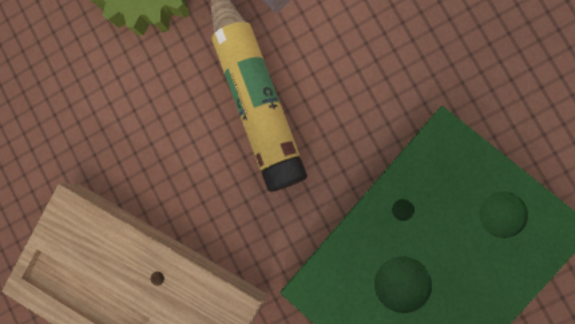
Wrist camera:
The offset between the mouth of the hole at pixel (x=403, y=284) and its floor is 0.6 centimetres.
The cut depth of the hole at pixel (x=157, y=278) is 1.0 centimetres.
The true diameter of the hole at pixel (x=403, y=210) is 0.9 centimetres.
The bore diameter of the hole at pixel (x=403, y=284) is 2.4 centimetres.
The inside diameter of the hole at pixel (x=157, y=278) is 0.6 centimetres.
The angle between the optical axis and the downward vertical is 8 degrees.
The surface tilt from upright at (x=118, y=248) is 90 degrees.
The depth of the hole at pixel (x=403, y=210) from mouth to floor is 0.6 centimetres.
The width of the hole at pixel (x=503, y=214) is 1.9 centimetres.
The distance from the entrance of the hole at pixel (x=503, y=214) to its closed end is 0.4 centimetres.
